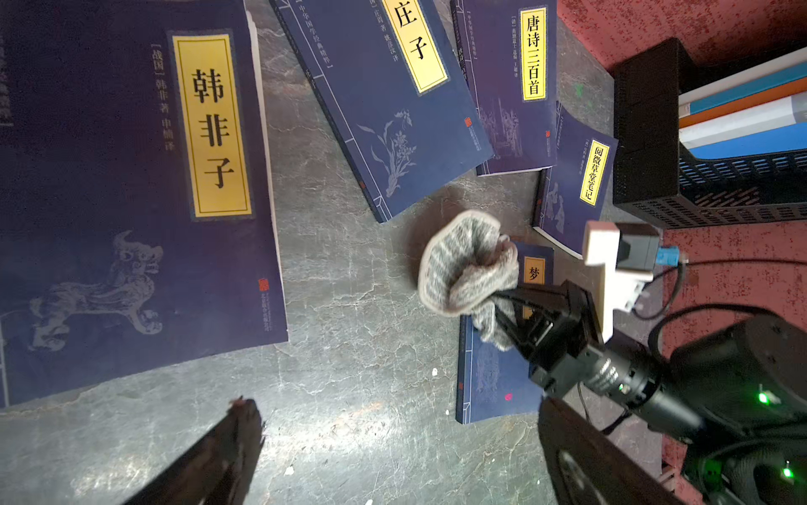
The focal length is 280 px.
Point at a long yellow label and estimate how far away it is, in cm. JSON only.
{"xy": [203, 55], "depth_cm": 15.7}
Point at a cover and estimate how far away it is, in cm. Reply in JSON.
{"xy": [141, 265], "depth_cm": 15.3}
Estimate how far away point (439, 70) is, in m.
0.261
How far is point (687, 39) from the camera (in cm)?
47.8
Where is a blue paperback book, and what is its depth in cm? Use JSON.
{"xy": [497, 390], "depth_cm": 31.8}
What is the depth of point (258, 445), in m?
0.095
